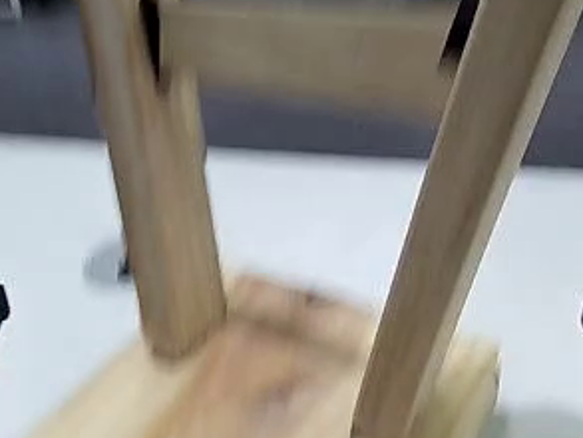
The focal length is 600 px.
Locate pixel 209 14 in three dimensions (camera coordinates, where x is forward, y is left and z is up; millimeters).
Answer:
(205, 27, 67)

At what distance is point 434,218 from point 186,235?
11.4 cm

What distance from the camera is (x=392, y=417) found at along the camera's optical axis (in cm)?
18.4

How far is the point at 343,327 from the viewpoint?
0.249 metres

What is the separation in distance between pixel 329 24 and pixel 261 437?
0.135m

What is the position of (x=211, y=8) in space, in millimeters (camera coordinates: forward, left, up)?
(204, 26, 69)

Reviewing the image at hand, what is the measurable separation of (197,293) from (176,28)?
10.3 centimetres

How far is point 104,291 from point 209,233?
0.110 m

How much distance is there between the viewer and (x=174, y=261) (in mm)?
238

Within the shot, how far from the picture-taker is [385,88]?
17.9 centimetres

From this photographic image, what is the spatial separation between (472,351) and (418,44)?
0.392 ft

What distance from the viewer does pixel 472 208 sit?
0.520ft

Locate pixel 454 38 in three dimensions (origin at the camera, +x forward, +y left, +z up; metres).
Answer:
(0.165, -0.044, 0.048)

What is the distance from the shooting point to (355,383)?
0.221m

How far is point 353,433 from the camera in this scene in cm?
19.3

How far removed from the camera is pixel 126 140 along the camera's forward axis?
0.736 feet

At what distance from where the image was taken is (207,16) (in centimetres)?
20.5
